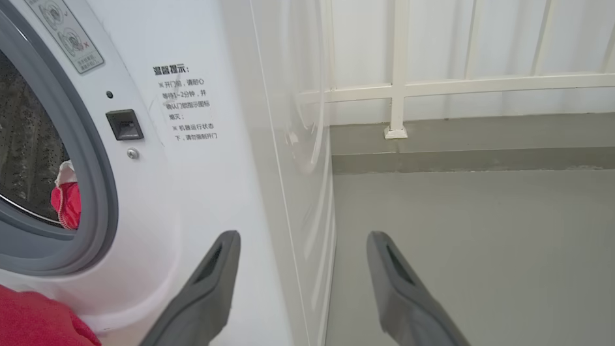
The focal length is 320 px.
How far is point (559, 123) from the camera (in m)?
1.073
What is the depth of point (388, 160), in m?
1.073
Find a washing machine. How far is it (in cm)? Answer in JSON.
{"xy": [129, 63], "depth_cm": 18.9}
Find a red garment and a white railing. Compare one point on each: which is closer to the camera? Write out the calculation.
Red garment: at (66, 200), depth ≈ 40.5 cm
White railing: at (552, 81), depth ≈ 97.4 cm
Compare the depths: 40.5 < 97.4
Closer: red garment
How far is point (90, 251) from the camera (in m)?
0.327
